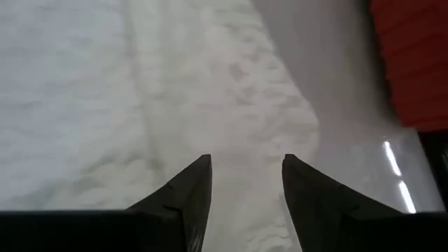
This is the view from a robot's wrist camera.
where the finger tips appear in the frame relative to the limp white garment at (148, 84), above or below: Below.
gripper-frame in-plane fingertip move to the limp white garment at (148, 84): Left by 73 millimetres, up by 23 millimetres.
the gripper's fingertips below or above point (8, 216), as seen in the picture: Above.
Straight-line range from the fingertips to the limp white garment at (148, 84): 119 millimetres.
